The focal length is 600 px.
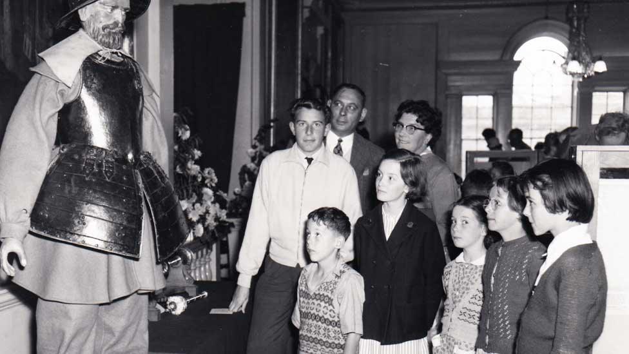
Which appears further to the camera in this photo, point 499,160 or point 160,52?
point 499,160

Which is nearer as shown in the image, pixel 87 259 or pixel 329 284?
pixel 87 259

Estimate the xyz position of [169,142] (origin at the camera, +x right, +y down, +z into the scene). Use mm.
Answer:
(-886, -213, 3664)

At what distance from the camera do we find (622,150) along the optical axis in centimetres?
237

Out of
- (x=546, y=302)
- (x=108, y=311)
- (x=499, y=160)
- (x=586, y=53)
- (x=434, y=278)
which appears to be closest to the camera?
(x=546, y=302)

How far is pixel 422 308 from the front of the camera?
2.66 m

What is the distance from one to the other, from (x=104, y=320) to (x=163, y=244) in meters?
0.36

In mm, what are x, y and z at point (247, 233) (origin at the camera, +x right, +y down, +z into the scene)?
(-330, 278, 2932)

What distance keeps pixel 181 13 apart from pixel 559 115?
25.2 feet

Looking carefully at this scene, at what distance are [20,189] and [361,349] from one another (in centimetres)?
155

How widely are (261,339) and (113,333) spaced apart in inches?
31.1

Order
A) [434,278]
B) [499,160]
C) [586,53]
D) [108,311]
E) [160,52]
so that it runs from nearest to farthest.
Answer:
[108,311] < [434,278] < [160,52] < [499,160] < [586,53]

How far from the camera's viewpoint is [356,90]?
12.2ft

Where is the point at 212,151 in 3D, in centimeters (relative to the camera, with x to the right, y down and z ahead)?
(-98, -25, 575)

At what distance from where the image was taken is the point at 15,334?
8.43 ft

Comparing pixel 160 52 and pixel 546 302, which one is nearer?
pixel 546 302

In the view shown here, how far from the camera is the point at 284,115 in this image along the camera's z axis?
6922 mm

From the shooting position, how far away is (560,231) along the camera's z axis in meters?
1.94

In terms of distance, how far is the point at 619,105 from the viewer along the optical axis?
1031 centimetres

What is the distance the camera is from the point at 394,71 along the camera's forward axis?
1074cm

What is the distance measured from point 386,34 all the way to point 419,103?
772 centimetres

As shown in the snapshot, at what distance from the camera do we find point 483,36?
34.4 ft

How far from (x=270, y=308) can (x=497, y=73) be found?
8639 millimetres
